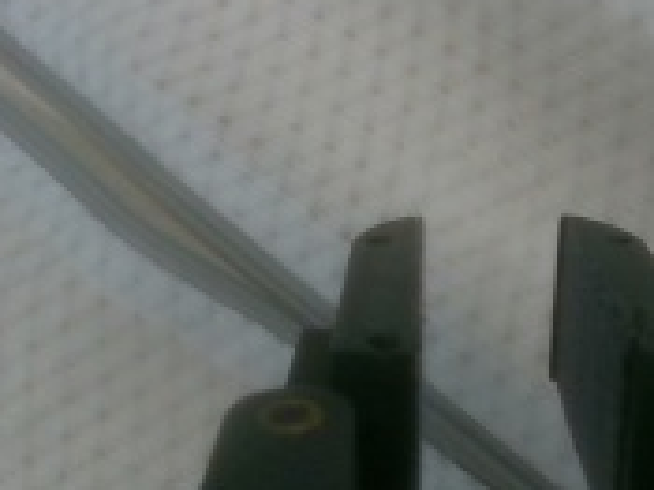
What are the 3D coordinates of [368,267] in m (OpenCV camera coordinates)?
(0.005, 0.003, 0.095)

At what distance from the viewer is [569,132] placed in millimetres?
147

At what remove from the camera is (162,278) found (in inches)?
6.51

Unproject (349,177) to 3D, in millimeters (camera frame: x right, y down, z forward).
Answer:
(5, -13, 157)

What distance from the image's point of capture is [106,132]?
16.8 cm

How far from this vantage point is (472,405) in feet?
0.482

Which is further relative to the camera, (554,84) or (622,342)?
(554,84)

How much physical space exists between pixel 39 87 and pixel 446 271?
91 mm

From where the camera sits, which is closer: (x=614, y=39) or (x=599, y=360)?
(x=599, y=360)

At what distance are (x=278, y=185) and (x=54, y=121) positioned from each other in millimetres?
49

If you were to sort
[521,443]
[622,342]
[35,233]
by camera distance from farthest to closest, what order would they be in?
1. [35,233]
2. [521,443]
3. [622,342]

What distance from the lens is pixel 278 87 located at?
0.161 metres

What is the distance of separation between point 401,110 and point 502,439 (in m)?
0.064

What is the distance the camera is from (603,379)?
0.267 ft

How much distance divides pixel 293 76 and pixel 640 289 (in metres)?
0.094

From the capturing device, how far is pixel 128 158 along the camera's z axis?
0.547 feet

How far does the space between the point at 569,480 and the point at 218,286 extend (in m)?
0.075

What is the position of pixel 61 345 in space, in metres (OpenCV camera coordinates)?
(-0.052, 0.020, 0.169)

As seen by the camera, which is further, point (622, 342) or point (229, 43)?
point (229, 43)

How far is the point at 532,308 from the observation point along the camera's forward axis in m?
0.147

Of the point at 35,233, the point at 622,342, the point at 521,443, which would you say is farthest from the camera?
the point at 35,233

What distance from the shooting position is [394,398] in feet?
0.256

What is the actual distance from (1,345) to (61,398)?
0.65 inches
